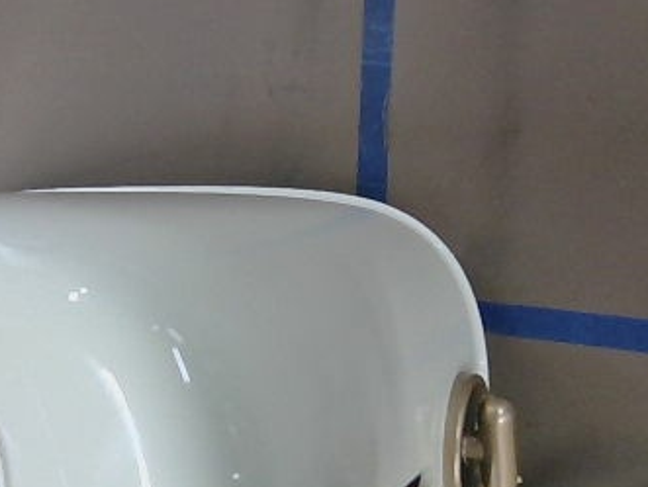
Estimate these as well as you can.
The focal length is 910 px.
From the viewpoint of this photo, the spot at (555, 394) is 27.8 centimetres away.
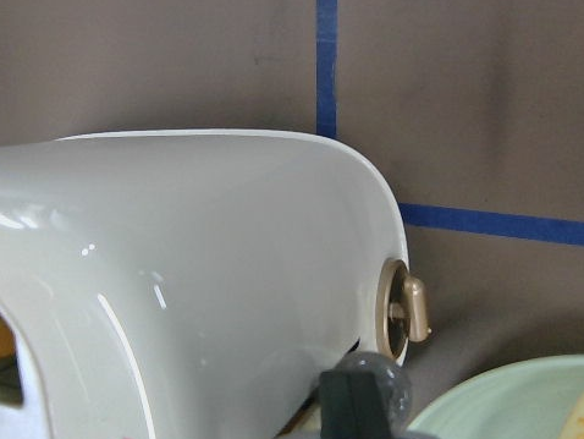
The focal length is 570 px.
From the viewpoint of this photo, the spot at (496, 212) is 23.9 centimetres away.
